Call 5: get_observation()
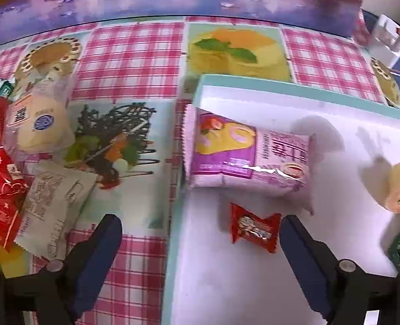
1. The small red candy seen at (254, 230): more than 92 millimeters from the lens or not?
yes
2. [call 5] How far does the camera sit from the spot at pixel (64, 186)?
roughly 169 millimeters
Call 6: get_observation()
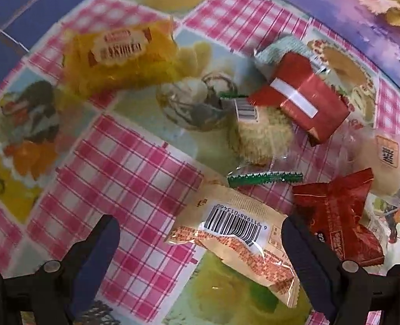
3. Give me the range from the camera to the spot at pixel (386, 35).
roughly 210 millimeters
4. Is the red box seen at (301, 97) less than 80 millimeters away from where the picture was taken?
no
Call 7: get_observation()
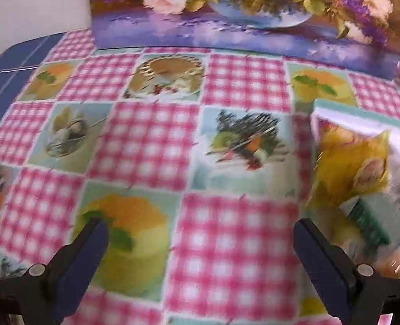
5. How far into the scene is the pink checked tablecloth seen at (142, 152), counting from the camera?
roughly 275 millimeters
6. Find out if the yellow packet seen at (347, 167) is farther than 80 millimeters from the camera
yes
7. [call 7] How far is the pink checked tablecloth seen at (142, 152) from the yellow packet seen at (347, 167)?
roughly 219 millimeters
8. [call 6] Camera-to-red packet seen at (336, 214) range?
roughly 145 millimeters
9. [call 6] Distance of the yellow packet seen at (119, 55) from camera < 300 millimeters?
yes
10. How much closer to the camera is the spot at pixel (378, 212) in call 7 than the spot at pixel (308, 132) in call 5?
42 millimeters
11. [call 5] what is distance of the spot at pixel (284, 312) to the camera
roughly 147 millimeters
